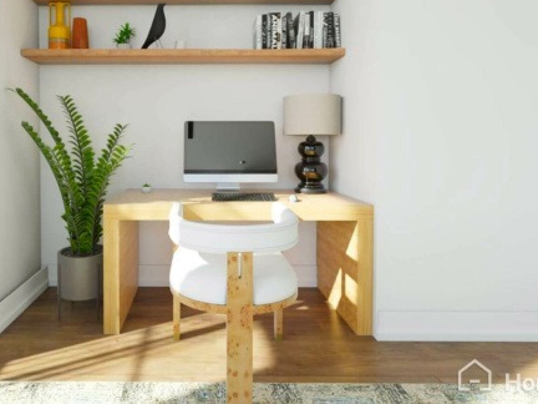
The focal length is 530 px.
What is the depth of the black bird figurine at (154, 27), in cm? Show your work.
Endpoints: (164, 3), (146, 49)
True size ~ 29.6 cm
Size in the image = sqrt((164 - 146)**2 + (49 - 3)**2) = 49 px
Distance from the camera = focal length * true size / size in the image = 530 * 29.6 / 49 = 320.2 cm
